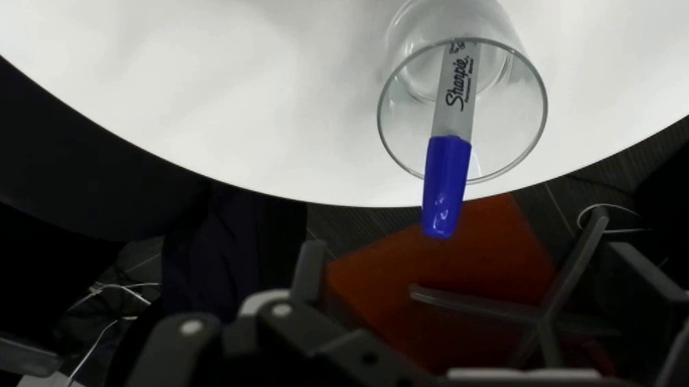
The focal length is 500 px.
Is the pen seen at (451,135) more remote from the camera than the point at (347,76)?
No
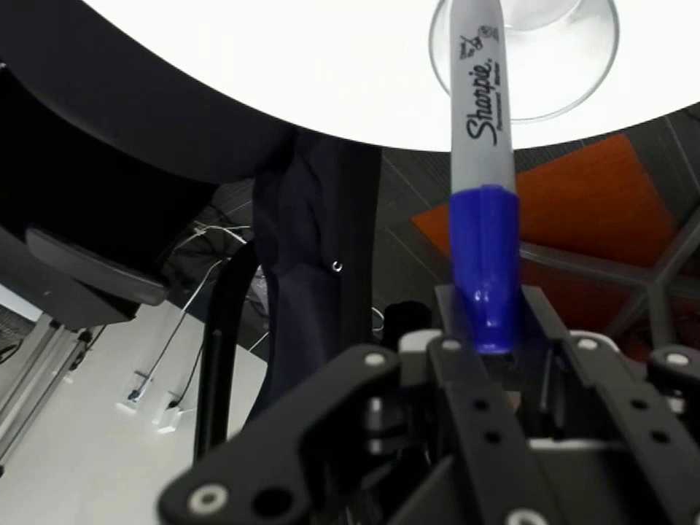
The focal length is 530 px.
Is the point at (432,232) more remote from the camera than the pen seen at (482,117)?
Yes
